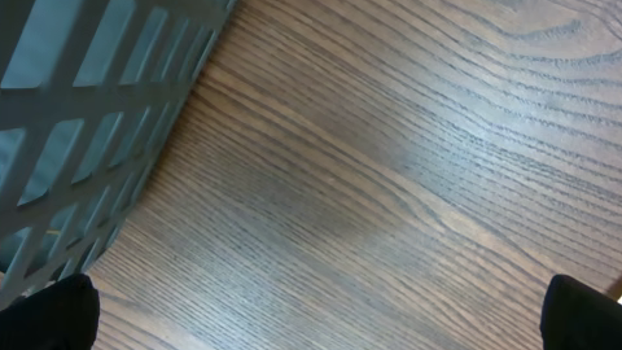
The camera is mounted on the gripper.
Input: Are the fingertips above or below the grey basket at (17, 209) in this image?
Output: below
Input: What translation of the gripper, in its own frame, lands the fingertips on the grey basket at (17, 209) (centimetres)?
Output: left by 8.0, up by 0.8, forward by 2.4
